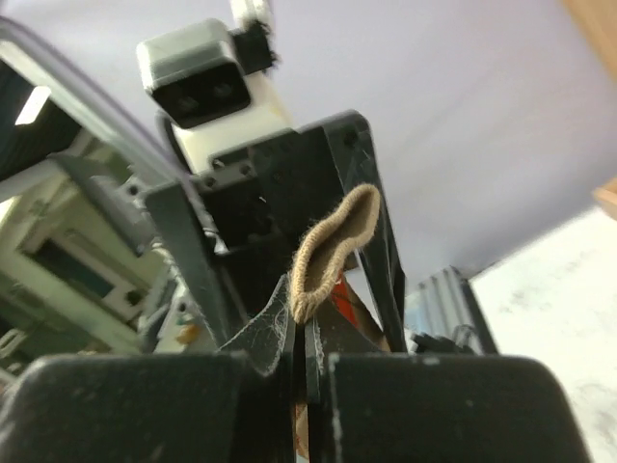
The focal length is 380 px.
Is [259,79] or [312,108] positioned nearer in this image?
[259,79]

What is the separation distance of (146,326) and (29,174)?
15.588ft

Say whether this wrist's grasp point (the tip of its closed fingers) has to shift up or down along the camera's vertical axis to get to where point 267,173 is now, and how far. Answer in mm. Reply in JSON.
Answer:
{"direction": "up", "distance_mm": 51}

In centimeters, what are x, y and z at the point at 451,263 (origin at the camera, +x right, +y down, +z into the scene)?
(30.7, 6.7, 79.8)

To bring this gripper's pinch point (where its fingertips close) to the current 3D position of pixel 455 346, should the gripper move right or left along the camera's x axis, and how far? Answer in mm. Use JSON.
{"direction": "right", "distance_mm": 209}

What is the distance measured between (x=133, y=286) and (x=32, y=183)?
1.770m

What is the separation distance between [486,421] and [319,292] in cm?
7.9

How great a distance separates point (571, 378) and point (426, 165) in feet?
1.290

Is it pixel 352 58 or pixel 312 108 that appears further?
pixel 312 108

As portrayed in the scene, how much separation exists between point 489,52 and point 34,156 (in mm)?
5051

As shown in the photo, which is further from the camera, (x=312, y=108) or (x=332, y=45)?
(x=312, y=108)

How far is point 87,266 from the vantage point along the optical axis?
4.975 metres

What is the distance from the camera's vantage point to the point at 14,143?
3755 mm

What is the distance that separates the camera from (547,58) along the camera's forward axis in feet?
1.878

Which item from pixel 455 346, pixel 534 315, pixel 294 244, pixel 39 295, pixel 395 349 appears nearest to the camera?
pixel 395 349

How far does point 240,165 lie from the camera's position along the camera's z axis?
20.1 cm

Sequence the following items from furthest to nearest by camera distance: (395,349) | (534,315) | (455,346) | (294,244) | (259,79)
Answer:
(534,315), (455,346), (294,244), (259,79), (395,349)

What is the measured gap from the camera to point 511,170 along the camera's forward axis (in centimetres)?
67.1

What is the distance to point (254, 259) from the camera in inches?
8.34

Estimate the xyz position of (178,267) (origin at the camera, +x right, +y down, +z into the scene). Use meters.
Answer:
(-0.063, 0.017, 0.185)

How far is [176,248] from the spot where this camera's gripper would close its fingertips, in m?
0.073

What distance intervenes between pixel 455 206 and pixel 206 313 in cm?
64.6

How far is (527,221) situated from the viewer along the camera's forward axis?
719 millimetres

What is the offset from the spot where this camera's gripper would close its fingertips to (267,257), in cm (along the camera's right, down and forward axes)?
(-2.0, -0.7, 6.3)

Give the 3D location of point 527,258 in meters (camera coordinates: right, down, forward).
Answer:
(0.388, 0.047, 0.657)

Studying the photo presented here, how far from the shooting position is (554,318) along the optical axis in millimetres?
546

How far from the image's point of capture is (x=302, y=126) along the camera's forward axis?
679mm
